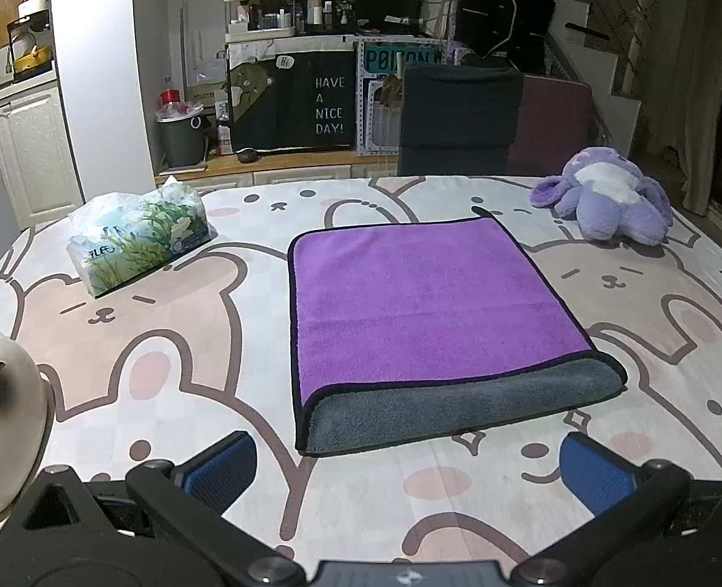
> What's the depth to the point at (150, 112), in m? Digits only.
1.97
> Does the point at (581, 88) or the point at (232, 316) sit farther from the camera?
point at (581, 88)
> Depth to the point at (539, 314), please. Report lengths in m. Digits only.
0.46
